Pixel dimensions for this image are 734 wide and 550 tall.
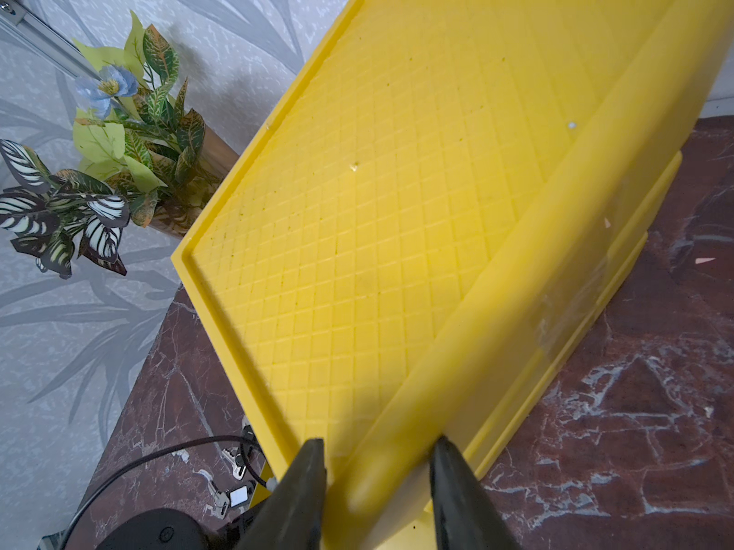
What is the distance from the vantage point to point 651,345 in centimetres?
23.4

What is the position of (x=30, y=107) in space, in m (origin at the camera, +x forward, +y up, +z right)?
(0.512, 0.249, -0.534)

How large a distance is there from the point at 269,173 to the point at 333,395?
0.433 ft

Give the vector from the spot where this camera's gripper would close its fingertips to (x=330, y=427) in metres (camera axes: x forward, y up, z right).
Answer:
(0.015, 0.001, -0.017)

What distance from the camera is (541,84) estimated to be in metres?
0.10

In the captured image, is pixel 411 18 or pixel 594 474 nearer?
pixel 411 18

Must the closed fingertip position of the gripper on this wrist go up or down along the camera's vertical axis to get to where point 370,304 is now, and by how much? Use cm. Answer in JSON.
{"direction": "up", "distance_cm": 4.1}

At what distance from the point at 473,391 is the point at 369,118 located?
128mm

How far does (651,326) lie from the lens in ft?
0.78

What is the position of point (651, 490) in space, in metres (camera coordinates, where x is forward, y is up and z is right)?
(0.207, -0.141, 0.199)

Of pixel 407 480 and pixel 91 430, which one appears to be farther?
pixel 91 430

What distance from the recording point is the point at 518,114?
0.11 metres

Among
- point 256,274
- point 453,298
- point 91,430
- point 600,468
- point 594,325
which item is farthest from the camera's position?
point 91,430

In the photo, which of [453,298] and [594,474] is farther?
[594,474]

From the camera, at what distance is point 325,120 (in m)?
0.18

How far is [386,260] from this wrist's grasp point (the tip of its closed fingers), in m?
0.06

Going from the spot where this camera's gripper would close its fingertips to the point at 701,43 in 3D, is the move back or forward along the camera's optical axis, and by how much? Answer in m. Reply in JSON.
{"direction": "back", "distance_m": 0.018}

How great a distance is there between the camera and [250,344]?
0.15 metres

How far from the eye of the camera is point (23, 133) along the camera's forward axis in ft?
1.67

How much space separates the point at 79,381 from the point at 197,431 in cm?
31.2

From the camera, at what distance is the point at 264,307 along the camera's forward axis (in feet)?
0.49

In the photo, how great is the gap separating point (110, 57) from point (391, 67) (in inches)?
16.70

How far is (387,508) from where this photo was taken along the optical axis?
7.9 centimetres

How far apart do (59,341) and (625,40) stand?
2.627ft

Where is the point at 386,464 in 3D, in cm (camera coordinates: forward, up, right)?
(7.7, -4.4, 0.5)

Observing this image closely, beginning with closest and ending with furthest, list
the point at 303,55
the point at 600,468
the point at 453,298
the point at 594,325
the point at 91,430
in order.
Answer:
the point at 453,298 → the point at 600,468 → the point at 594,325 → the point at 303,55 → the point at 91,430

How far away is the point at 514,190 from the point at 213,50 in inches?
20.04
